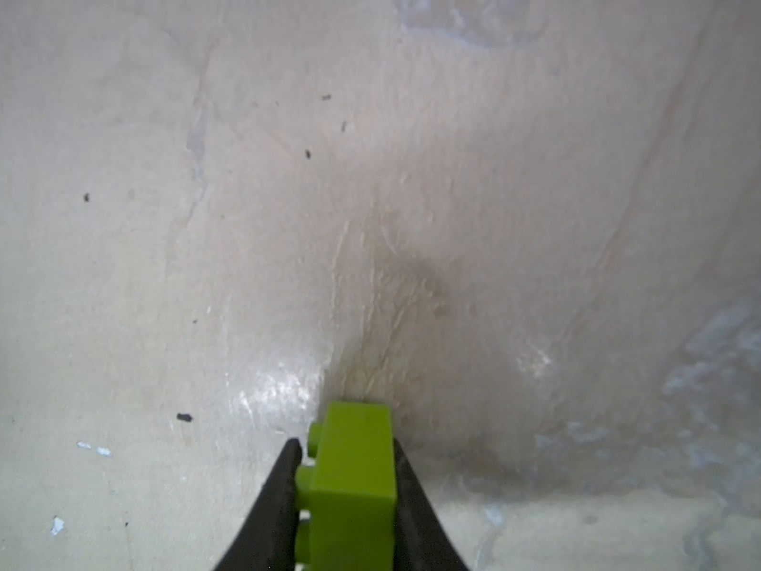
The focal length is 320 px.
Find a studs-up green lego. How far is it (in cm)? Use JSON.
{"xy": [345, 489], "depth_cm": 7.2}
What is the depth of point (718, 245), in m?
0.077
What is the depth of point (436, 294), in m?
0.092
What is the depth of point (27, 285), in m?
0.121
